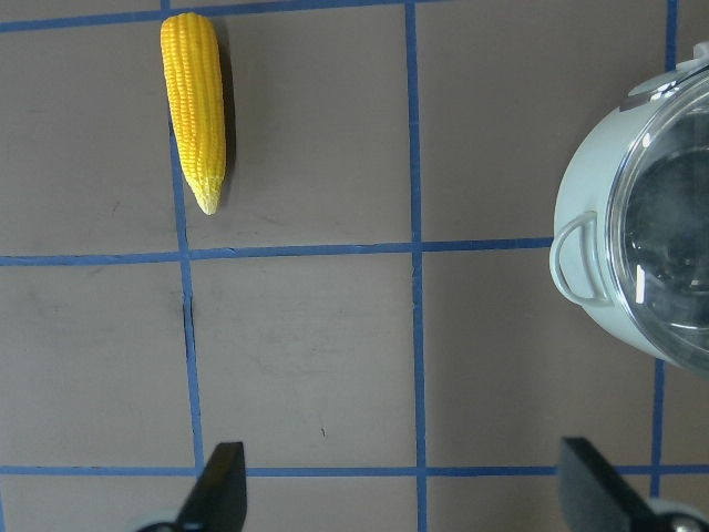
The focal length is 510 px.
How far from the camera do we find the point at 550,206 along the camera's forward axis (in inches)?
19.73

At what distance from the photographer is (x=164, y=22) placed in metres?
0.47

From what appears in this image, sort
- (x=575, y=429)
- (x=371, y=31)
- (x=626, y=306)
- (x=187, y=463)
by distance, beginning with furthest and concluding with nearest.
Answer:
(x=187, y=463), (x=575, y=429), (x=371, y=31), (x=626, y=306)

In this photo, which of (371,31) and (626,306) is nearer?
(626,306)

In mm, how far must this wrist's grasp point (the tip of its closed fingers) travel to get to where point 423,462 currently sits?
413

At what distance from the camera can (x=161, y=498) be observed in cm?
56.8

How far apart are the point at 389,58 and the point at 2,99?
0.40 meters

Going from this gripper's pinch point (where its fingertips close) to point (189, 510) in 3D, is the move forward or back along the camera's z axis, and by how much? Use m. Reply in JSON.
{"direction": "back", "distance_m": 0.049}

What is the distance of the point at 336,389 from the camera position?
538mm

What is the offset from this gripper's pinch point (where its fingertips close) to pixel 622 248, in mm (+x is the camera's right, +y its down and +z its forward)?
(178, -70, 209)

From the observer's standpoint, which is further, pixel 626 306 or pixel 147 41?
pixel 147 41

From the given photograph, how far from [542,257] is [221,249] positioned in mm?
325

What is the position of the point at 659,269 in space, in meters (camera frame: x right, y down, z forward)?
(0.268, 0.004, 0.456)

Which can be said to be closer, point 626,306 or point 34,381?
point 626,306

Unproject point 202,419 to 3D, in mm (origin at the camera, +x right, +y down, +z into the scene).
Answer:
(-170, 167, 553)

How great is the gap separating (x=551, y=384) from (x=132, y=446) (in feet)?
1.49

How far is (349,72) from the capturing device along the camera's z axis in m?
0.50

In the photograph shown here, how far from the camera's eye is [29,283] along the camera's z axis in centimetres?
54.8

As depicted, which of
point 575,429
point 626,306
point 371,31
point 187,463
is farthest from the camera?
point 187,463

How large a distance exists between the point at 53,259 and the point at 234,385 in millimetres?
233

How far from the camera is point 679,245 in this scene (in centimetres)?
45.8

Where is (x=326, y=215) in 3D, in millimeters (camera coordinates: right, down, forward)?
(-33, -50, 518)

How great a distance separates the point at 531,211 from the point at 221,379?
36.4 cm

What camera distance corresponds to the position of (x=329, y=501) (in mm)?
554

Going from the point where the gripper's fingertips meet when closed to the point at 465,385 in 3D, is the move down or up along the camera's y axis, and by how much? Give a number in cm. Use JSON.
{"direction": "down", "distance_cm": 6.5}

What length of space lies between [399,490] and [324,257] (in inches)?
10.30

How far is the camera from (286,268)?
527mm
